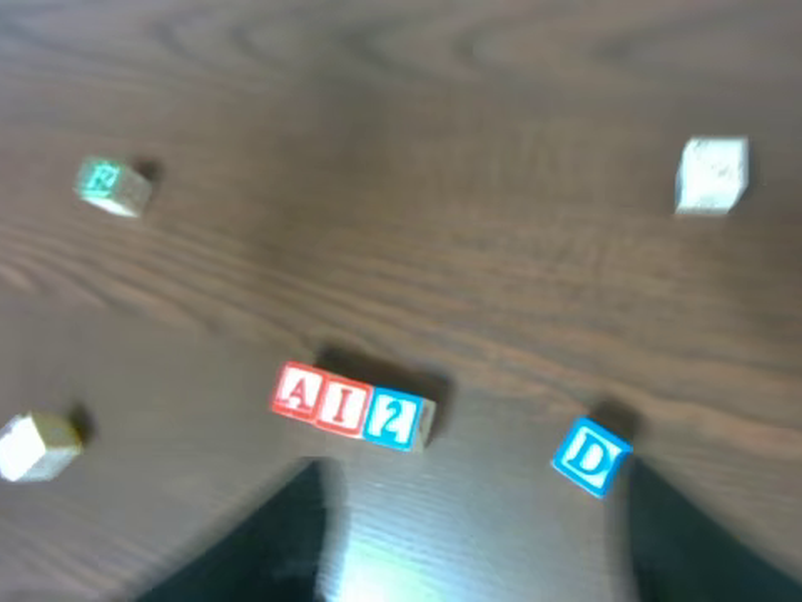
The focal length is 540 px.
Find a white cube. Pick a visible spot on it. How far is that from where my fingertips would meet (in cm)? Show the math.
Where the fingertips would meet: pixel (466, 497), depth: about 9.5 cm
White cube: pixel (712, 174), depth: about 30.0 cm
Forward = object depth - fingertip depth = 30.0 - 9.5 = 20.5 cm
Right of the fingertips: about 13.6 cm
Down from the fingertips: about -10.3 cm
Total distance = sqrt(forward^2 + right^2 + down^2) = sqrt(20.5^2 + 13.6^2 + (-10.3)^2) = 26.7 cm
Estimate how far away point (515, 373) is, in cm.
32.4
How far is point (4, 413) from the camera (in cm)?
40.2
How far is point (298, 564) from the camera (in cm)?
8.7
